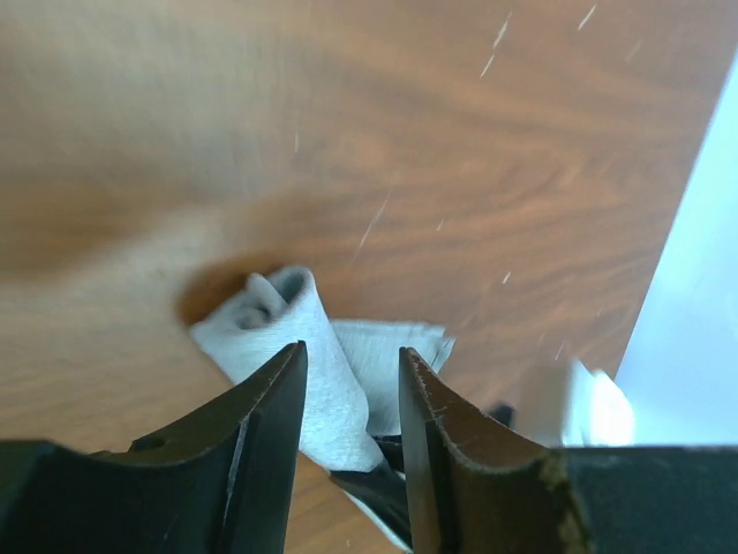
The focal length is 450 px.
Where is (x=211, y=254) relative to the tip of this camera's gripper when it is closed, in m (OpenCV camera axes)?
(-0.066, -0.036, 0.052)

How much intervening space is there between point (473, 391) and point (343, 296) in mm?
199

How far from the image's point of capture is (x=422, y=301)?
1.012 feet

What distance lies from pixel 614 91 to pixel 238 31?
325mm

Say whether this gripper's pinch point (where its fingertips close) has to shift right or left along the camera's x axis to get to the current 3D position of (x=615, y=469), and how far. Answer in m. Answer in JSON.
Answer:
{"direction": "right", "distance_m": 0.026}

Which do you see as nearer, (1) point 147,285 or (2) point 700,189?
(1) point 147,285

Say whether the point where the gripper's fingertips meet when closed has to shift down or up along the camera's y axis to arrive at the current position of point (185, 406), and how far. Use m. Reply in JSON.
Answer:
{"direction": "down", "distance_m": 0.038}

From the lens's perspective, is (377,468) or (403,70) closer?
(403,70)

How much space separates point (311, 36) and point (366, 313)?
6.01 inches

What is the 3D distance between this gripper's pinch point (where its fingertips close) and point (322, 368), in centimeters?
8.2

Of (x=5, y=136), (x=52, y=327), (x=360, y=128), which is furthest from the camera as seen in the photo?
(x=360, y=128)

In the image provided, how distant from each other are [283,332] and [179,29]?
126mm

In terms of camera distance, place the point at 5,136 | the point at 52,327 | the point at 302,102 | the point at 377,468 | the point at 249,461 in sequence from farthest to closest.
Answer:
the point at 377,468 → the point at 302,102 → the point at 52,327 → the point at 5,136 → the point at 249,461

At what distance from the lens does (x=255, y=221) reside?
20.8cm

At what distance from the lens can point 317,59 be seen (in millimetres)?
199

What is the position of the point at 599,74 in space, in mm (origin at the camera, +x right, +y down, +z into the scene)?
(174, -161, 347)

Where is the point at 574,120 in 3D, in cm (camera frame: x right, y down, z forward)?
(15.5, -12.5, 34.9)

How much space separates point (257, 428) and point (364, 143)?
0.589 ft

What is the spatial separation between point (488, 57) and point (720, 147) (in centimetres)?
50.1

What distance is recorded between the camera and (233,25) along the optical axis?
172 mm

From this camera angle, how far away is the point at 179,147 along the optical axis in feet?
0.577

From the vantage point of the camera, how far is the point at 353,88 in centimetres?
21.5

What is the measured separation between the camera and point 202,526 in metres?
0.057

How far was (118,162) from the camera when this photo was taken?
16.5 cm

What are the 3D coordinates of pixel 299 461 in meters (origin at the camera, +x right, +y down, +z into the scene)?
(-0.050, 0.116, 0.289)

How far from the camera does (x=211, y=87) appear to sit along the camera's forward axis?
0.175m

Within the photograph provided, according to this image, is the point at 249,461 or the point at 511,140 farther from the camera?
the point at 511,140
